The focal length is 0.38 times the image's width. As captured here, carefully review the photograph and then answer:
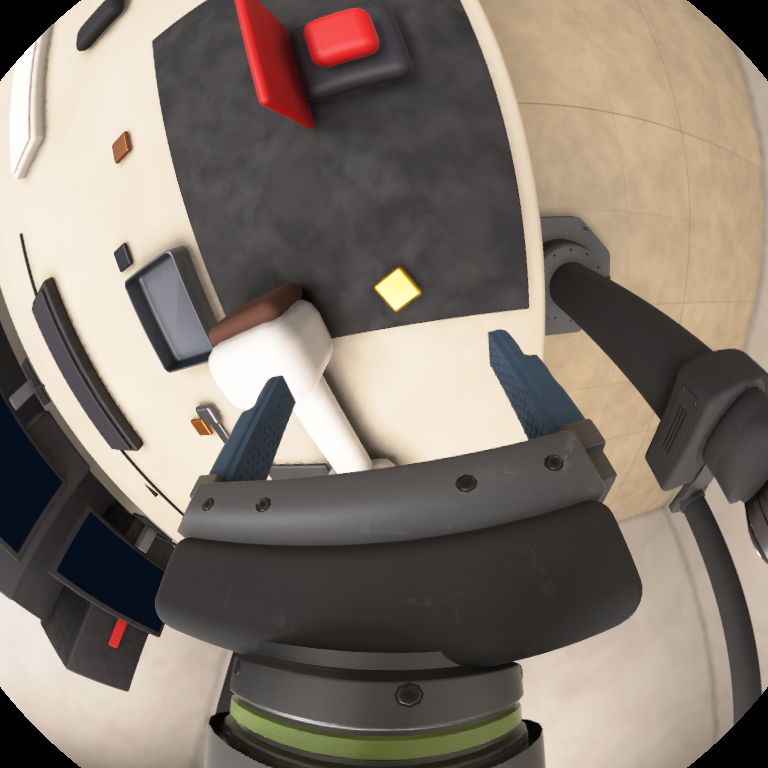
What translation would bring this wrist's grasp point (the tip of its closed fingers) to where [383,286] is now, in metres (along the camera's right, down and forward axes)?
(-0.001, -0.079, 0.100)

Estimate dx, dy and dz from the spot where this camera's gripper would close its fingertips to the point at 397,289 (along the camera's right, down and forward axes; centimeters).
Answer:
(1.2, -7.6, 10.0)

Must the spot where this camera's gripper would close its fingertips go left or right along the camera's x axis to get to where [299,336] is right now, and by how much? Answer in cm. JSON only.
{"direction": "left", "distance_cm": 6.7}

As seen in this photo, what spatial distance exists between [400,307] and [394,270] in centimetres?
3.5

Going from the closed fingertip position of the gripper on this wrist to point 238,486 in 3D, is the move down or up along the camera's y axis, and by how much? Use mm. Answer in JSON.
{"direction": "down", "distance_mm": 38}

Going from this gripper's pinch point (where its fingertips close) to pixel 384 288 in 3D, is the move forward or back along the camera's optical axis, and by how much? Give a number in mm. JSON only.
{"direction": "forward", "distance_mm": 101}

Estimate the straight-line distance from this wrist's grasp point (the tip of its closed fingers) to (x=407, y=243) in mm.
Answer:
142

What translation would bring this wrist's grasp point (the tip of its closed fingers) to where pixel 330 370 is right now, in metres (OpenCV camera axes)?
(-0.061, -0.007, 0.173)

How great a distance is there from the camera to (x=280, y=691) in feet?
0.08

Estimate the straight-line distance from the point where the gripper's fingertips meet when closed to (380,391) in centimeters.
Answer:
18.3

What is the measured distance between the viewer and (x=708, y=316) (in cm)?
81.1

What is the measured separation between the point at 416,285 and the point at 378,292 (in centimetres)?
3.5

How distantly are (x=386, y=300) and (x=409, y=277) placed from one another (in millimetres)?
30

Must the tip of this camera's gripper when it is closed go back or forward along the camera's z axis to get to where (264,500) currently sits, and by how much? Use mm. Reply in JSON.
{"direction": "back", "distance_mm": 86}

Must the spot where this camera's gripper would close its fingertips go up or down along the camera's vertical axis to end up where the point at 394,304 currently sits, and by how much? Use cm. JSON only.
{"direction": "up", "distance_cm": 6.5}

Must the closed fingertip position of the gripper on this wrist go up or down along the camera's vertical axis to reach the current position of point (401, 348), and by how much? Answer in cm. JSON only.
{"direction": "up", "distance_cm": 2.8}

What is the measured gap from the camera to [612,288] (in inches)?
21.12

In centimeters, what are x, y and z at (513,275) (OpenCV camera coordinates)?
(11.8, -9.9, 23.9)

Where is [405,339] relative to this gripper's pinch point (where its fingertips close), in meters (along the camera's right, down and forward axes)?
(0.021, -0.037, 0.141)

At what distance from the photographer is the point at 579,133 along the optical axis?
58.9 centimetres
